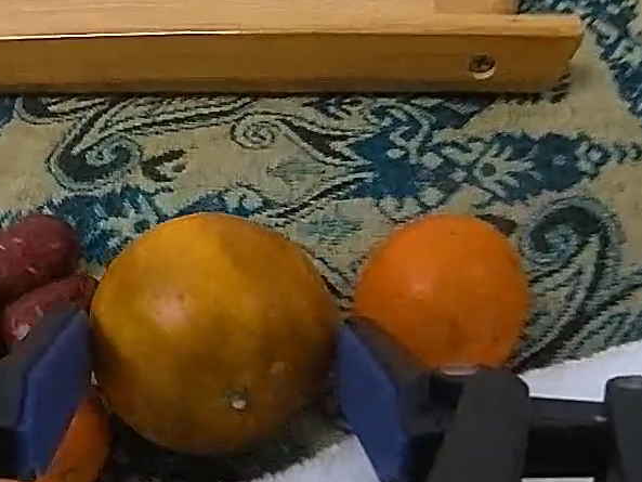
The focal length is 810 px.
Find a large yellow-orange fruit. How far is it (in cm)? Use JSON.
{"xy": [215, 321], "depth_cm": 13.1}
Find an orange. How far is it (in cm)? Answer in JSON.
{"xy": [444, 286], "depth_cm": 16.2}
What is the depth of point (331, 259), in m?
0.213
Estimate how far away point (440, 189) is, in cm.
22.7
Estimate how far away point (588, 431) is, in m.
0.083
